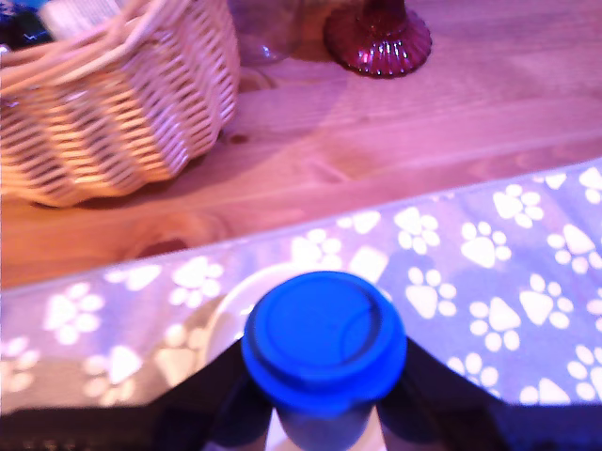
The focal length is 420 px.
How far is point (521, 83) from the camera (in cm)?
34.7
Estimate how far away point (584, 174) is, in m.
0.305
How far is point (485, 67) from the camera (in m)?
0.353
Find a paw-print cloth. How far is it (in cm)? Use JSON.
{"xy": [487, 268], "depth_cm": 26.8}
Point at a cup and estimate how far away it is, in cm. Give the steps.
Position in the image: (323, 343)
Edge pixels: (267, 395), (398, 315)
Size in pixels = sqrt((398 - 267)^2 + (395 - 315)^2) = 153 px
Actual size: about 3.2 cm
Distance from the camera = focal length * actual size / size in pixels = 420 * 3.2 / 153 = 8.8 cm
